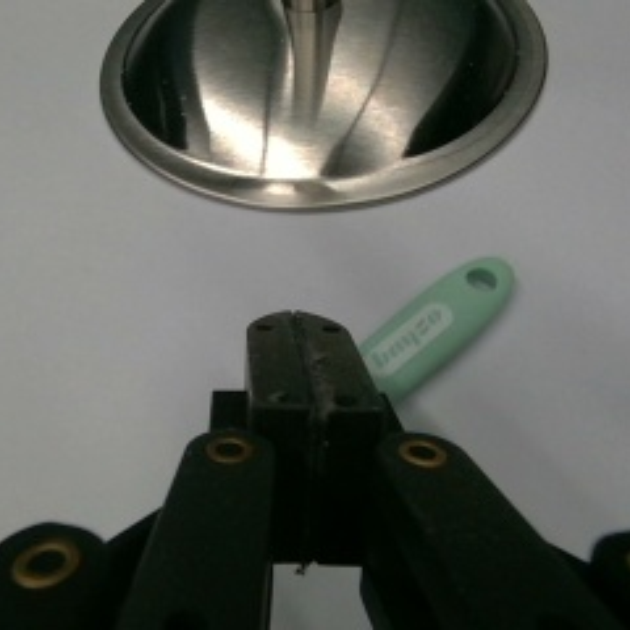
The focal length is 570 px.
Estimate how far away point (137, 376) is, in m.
0.14
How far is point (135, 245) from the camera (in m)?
0.16
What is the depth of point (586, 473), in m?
0.11
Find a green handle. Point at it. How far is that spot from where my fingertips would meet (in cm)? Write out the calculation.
Where the fingertips would meet: at (280, 347), depth ≈ 11.2 cm
Green handle: at (434, 326), depth ≈ 13.0 cm
Ahead = object depth − fingertip depth = 13.0 − 11.2 = 1.8 cm
Right of the fingertips ≈ 3.7 cm
Down from the fingertips ≈ -0.4 cm
Total distance = √(ahead² + right² + down²) = √(1.8² + 3.7² + (-0.4)²) = 4.1 cm
